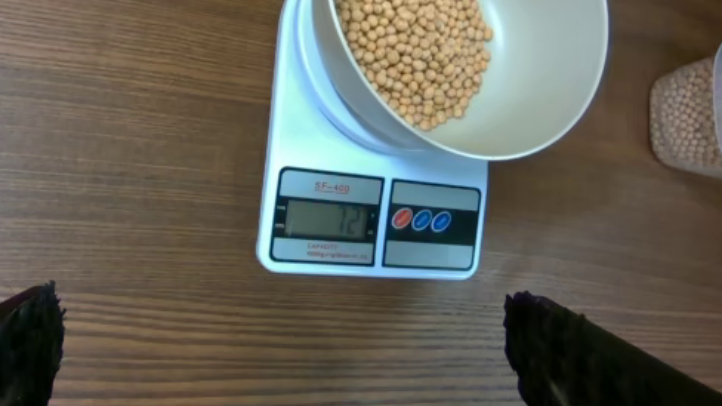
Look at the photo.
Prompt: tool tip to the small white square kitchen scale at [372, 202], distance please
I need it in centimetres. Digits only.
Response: 21

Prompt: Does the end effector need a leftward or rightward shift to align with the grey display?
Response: right

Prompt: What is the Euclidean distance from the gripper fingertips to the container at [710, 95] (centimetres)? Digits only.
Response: 40

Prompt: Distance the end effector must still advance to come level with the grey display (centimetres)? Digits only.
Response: 17

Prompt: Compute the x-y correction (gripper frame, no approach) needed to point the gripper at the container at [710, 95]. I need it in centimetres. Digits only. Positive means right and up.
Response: [30, -5]

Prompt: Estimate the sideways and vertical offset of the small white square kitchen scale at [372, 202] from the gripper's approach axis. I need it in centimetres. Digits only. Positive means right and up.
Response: [5, -9]

